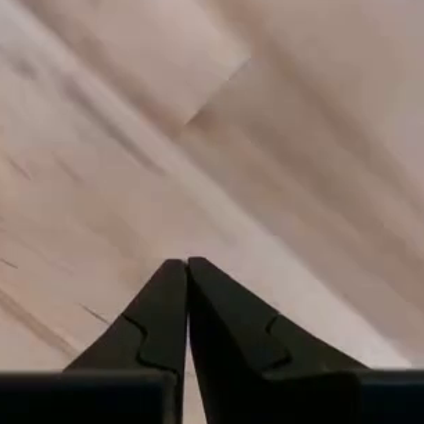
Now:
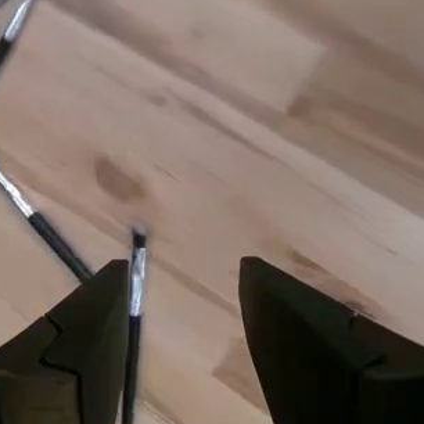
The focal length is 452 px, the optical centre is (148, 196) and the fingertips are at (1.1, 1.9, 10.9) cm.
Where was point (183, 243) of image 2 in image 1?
[26, 265]
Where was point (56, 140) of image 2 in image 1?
out of view
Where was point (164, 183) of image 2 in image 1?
[11, 180]
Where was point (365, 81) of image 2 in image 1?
[280, 102]
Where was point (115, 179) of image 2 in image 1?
out of view
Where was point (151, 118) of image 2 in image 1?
[11, 90]
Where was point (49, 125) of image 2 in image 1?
out of view
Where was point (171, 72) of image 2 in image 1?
[48, 32]
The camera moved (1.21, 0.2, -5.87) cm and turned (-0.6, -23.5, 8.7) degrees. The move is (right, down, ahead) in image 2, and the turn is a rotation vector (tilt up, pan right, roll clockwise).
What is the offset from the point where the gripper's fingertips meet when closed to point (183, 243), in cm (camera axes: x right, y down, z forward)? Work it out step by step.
In image 1: (26, 265)
Lens distortion: small
Corrected for the turn = (26, 265) rotated by (0.6, 23.5, -8.7) degrees = (225, 262)
Disparity in x = 225 − 183 = 42 px
Pixels from centre = 225 − 148 = 77 px
Depth = (focal length × move right − pixels from centre × move ahead) / disparity = (452 × 1.21 − 77 × (-5.87)) / 42 = (546.92 − (-451.99)) / 42 = 998.91 / 42 = 23.8 cm
Right of the camera = (x − centre x) × depth / focal length = (183 − 148) × 23.8 / 452 = 1.8 cm
Down from the camera = (y − centre y) × depth / focal length = (243 − 196) × 23.8 / 452 = 2.5 cm
Offset = (right, down, depth) − fingertips = (1.8, 2.5, 23.8) − (1.1, 1.9, 10.9) = (0.7, 0.6, 12.9) cm
Would the fingertips close on that exact spot? no
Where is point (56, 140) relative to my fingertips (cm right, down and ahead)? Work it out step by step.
In image 1: out of view, so can't triangulate
Depth ≈ 25.6 cm
Right of the camera = (x − centre x) × depth / focal length = (56 − 148) × 25.6 / 452 = -5.2 cm
Down from the camera = (y − centre y) × depth / focal length = (140 − 196) × 25.6 / 452 = -3.2 cm
Offset = (right, down, depth) − fingertips = (-5.2, -3.2, 25.6) − (1.1, 1.9, 10.9) = (-6.3, -5.1, 14.7) cm
Would the fingertips close on that exact spot? no
